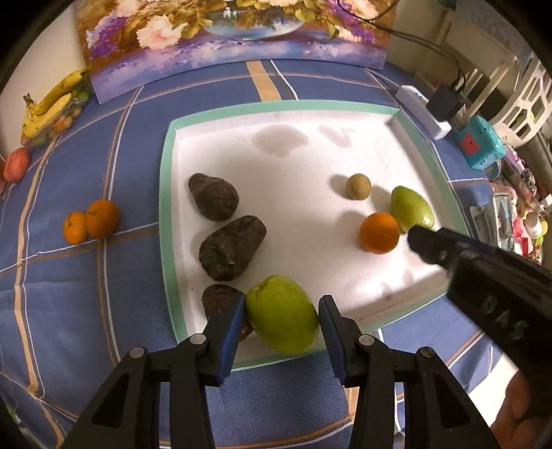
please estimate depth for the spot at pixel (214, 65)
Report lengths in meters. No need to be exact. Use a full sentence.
In camera coordinates, the spot at pixel (214, 65) has a depth of 0.26 m.
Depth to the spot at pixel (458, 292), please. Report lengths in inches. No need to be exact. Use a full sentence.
Seen from the camera, the spot at pixel (458, 292) lies at a depth of 3 in.
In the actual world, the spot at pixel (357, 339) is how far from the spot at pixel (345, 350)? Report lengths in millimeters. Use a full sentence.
Going straight from the spot at pixel (357, 339) to the spot at pixel (345, 350) covers 7 mm.
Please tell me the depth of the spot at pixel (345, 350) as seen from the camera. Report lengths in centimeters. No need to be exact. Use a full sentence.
Looking through the camera, the spot at pixel (345, 350) is about 7 cm away.
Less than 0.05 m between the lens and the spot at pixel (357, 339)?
no
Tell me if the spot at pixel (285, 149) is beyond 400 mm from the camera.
no
